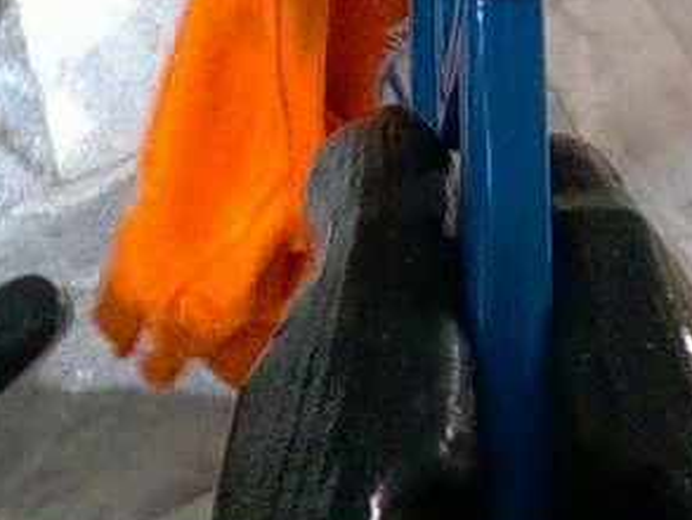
**What's the extra depth of the spot at pixel (660, 24) beyond the spot at pixel (416, 294) (cm)?**
88.1

**What is the distance between the camera and the spot at pixel (577, 303) (cm)?**
6.4

**in the picture how much farther away the spot at pixel (100, 398) is than the spot at pixel (504, 36)
Give it in cm.**
73.4

**From where this photo was taken, how far away is the spot at pixel (542, 218) (cm)?**
6.5

**Taking depth into account, what's the distance between the spot at pixel (504, 36) and the spot at pixel (487, 74) (cm)?**
0.3

**camera to the spot at pixel (487, 74) distance pls
Give it in cm.**
6.6

